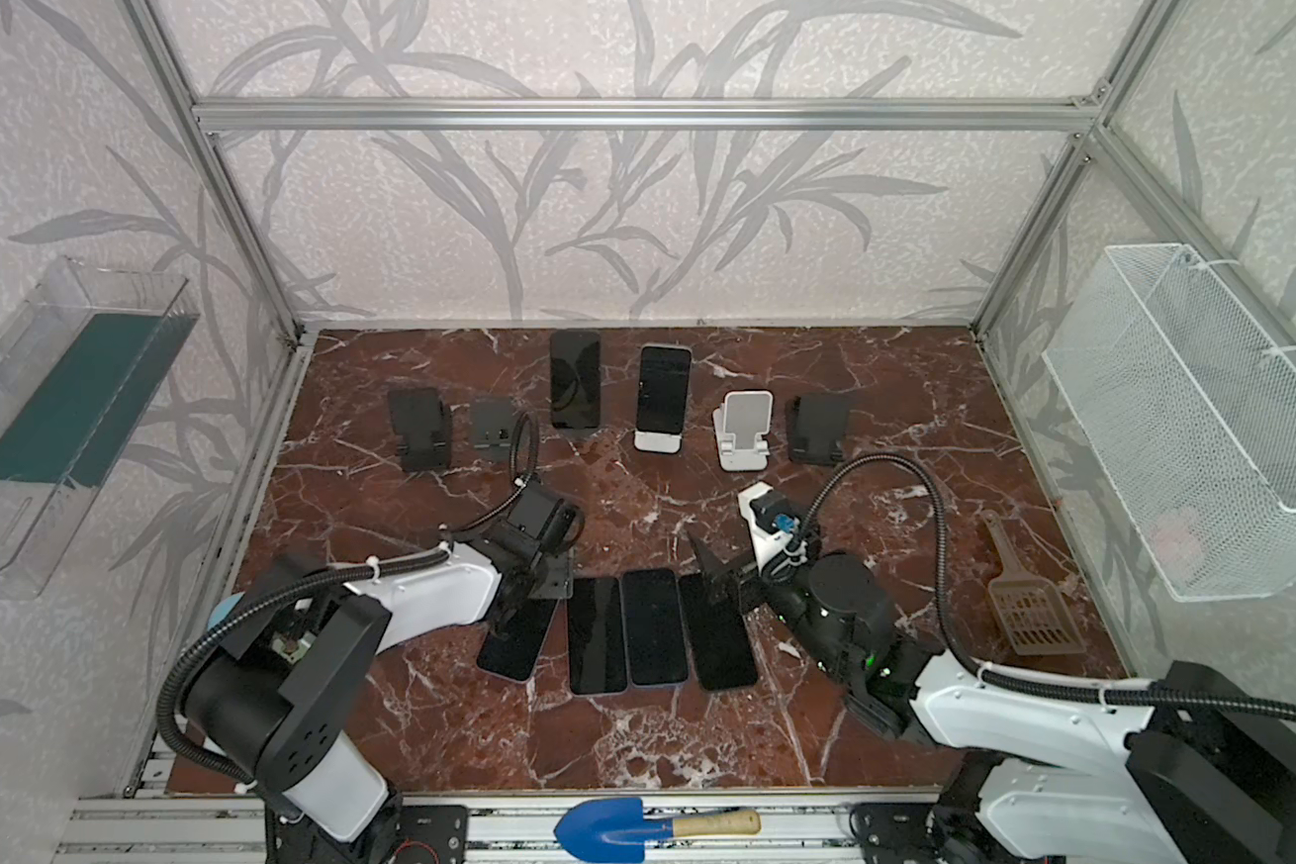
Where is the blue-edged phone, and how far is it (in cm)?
(652, 595), 92.6 cm
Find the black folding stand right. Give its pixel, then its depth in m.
(817, 422), 1.037 m
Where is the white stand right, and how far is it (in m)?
(744, 424), 1.037 m
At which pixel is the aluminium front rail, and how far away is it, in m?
(805, 845), 0.771 m
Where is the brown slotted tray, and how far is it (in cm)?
(1035, 616), 92.0 cm
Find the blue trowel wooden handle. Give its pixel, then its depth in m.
(613, 830), 0.770 m
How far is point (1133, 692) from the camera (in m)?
0.489
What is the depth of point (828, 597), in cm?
63.1
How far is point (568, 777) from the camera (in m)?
0.804
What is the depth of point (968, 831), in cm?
65.6
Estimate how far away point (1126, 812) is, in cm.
51.8
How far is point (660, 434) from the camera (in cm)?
108.0
